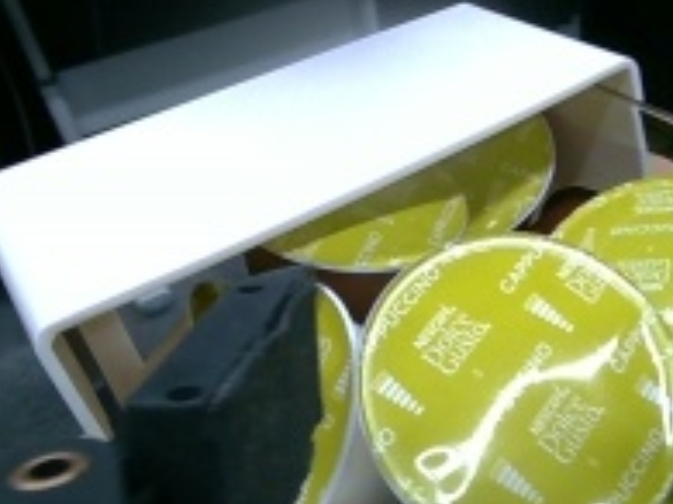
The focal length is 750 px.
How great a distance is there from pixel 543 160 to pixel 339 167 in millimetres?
64

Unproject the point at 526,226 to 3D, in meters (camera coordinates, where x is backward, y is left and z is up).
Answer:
(-0.186, -0.048, 0.007)

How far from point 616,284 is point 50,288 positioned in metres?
0.09

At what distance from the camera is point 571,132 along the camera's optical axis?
0.19m

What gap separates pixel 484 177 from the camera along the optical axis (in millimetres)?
181

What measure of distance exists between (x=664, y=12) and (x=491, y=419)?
5.404 ft

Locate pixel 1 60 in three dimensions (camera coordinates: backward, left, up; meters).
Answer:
(-1.722, 0.686, 0.399)

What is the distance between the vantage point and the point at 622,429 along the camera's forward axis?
4.26 inches

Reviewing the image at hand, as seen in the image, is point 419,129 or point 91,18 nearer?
point 419,129

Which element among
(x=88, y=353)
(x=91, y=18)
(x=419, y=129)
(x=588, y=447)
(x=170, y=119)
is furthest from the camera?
(x=91, y=18)

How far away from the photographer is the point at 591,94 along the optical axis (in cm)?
17.8

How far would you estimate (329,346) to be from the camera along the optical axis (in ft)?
0.45

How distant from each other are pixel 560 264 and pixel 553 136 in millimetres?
90

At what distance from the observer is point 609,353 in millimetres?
111

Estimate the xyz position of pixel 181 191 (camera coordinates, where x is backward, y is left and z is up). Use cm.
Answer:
(-15.3, 2.9, 1.2)

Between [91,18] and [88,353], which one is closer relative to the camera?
[88,353]

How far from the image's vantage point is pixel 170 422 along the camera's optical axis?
69mm

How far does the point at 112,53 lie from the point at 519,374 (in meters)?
1.79

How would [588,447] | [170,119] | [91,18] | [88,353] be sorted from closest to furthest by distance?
[588,447]
[88,353]
[170,119]
[91,18]

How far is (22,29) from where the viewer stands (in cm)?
152.4

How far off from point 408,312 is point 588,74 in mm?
83

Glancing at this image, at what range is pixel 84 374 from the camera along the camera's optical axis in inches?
5.14

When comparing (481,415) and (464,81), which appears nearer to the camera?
(481,415)
